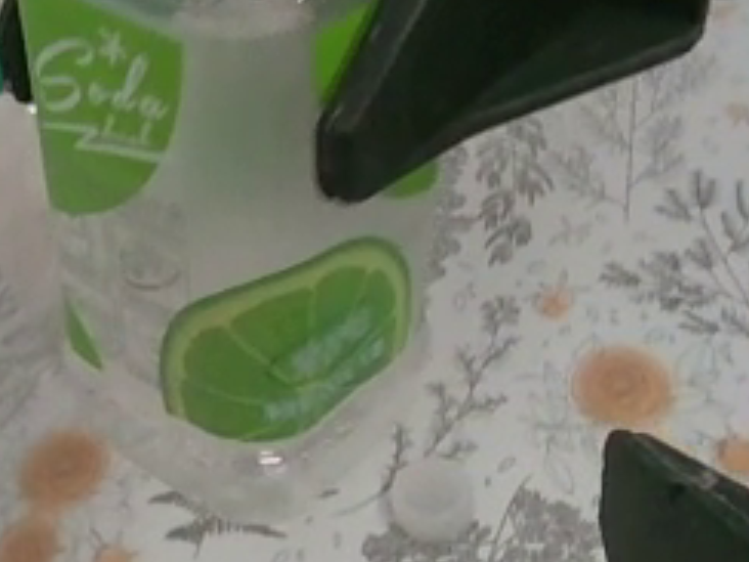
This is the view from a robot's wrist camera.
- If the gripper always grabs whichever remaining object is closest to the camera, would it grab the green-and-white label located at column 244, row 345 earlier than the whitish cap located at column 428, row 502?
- Yes.
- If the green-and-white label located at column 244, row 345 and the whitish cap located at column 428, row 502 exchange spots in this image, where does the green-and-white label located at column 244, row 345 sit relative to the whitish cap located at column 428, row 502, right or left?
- Right.
